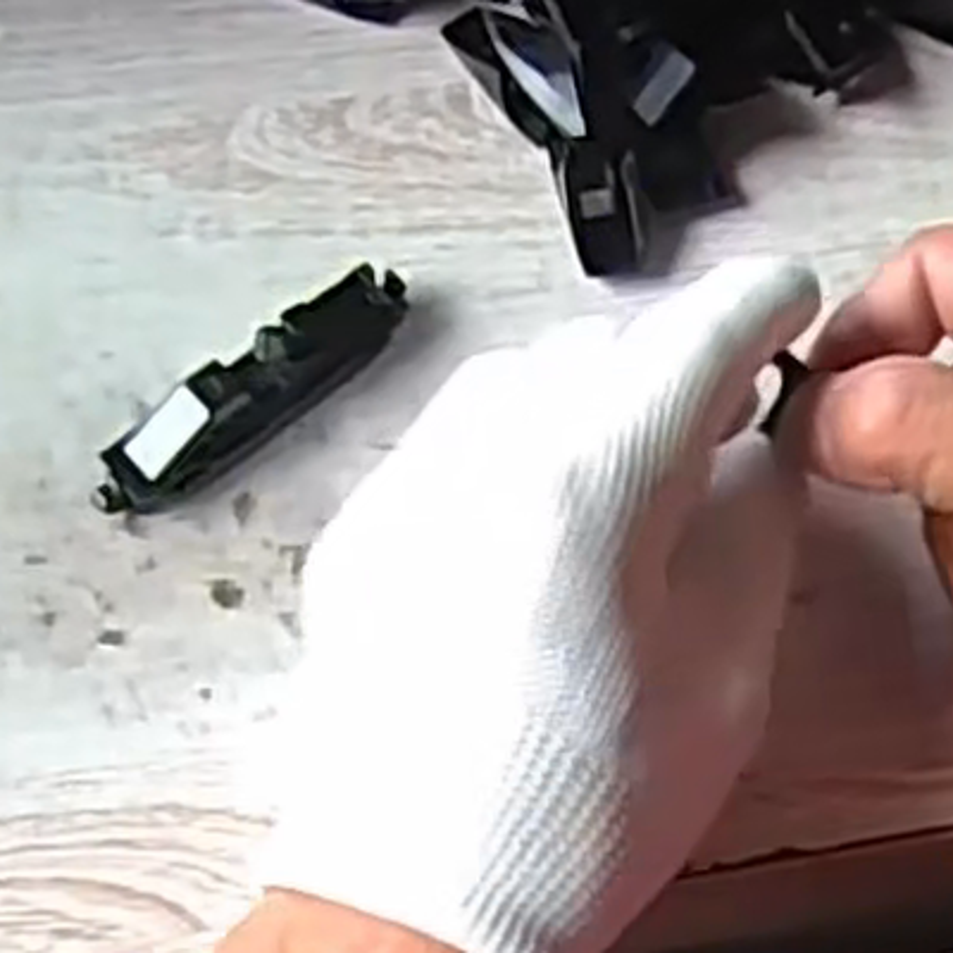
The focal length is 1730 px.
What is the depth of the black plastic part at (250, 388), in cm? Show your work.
Edges: (98, 509), (400, 278)
Actual size ≈ 8.4 cm
Apparent size = sqrt((400 - 98)^2 + (509 - 278)^2) = 380 px
Depth = focal length * actual size / apparent size = 1730 * 8.4 / 380 = 38.2 cm
